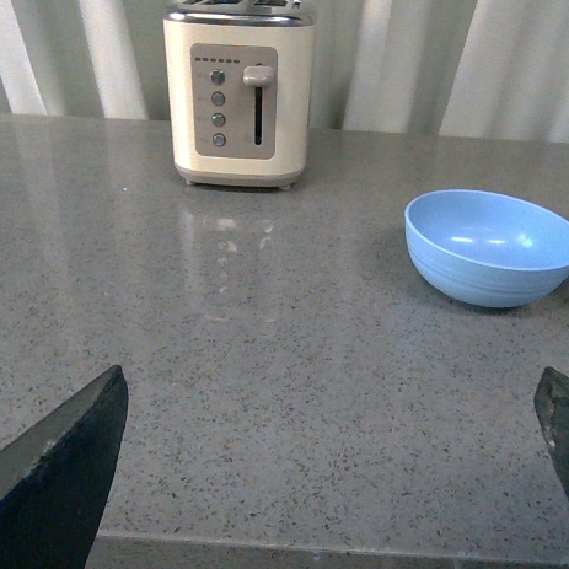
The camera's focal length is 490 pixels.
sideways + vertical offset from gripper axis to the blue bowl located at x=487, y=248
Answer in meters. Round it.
right by 0.17 m, down by 0.12 m

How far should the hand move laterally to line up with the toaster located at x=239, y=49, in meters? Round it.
left by 0.05 m

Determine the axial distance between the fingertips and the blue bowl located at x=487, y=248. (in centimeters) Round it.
about 31 cm

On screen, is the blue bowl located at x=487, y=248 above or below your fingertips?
above

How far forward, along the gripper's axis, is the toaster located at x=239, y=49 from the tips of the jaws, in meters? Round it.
about 0.44 m

